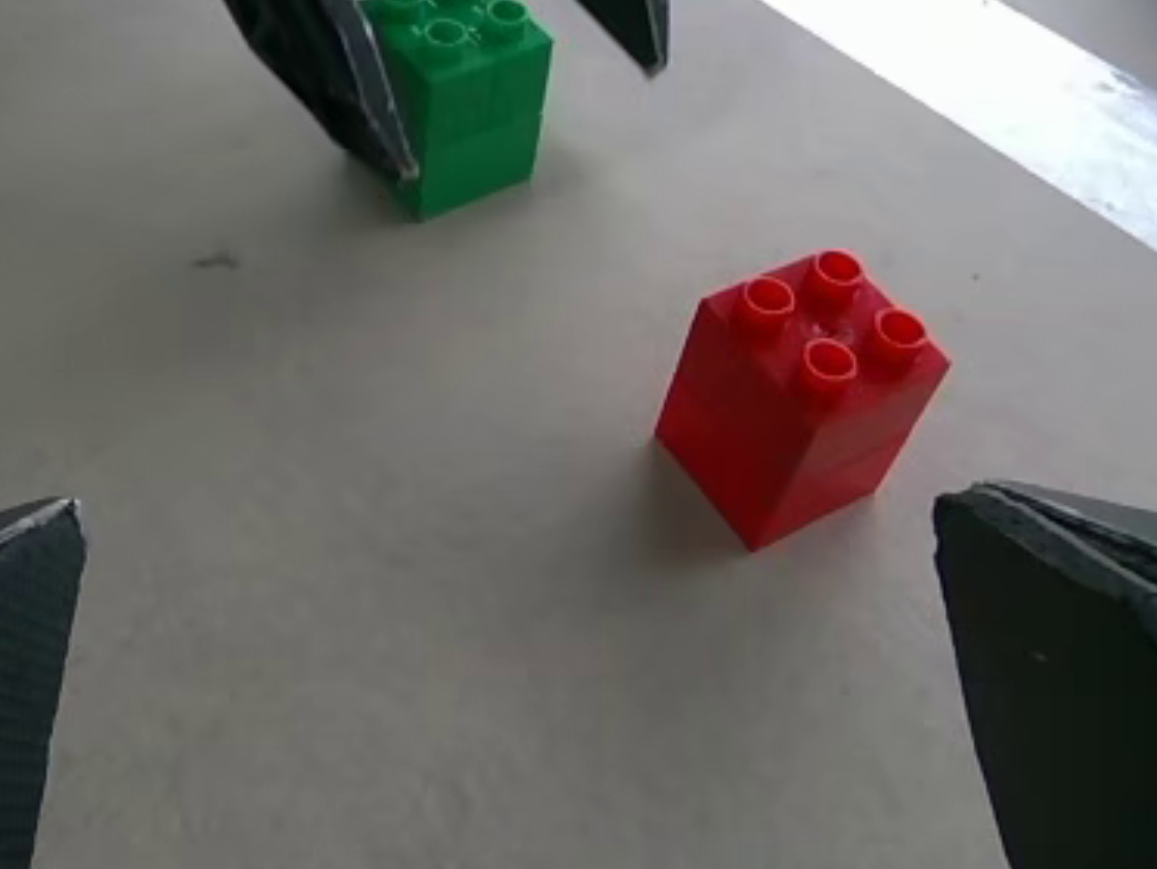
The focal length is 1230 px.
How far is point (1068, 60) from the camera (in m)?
0.31
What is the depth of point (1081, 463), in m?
0.23
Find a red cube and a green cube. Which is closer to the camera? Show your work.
Red cube: pixel (804, 383), depth ≈ 18.6 cm
Green cube: pixel (466, 48), depth ≈ 24.2 cm
Compare the depths: 18.6 < 24.2
Answer: red cube
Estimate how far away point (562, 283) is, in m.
0.25
